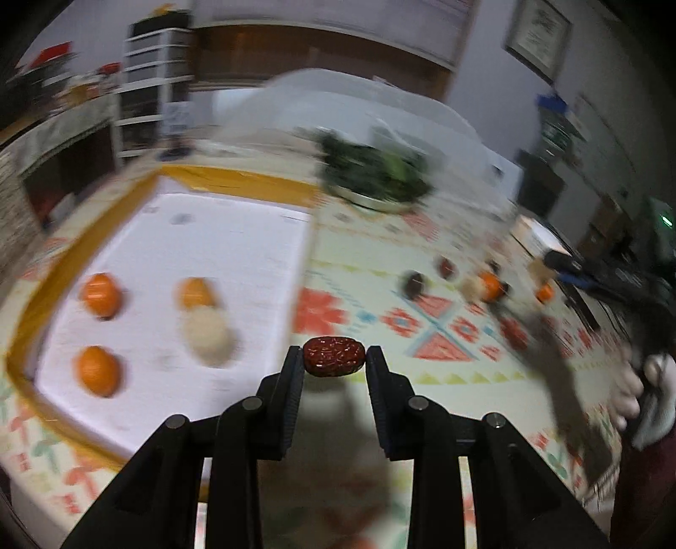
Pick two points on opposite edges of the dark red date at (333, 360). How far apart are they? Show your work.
Actual span ≈ 1.9 cm
Endpoints: (333, 336), (334, 376)
Span in the image = √((334 − 333)² + (376 − 336)²) = 40 px
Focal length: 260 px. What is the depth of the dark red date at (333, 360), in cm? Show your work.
Distance = focal length × actual span ÷ span in the image = 260 × 1.9 ÷ 40 = 12.3 cm
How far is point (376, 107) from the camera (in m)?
0.489
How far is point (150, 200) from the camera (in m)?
0.266
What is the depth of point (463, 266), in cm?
33.1
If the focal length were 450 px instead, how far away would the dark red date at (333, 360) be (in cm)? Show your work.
Distance = focal length × actual span ÷ span in the image = 450 × 1.9 ÷ 40 = 21.4 cm
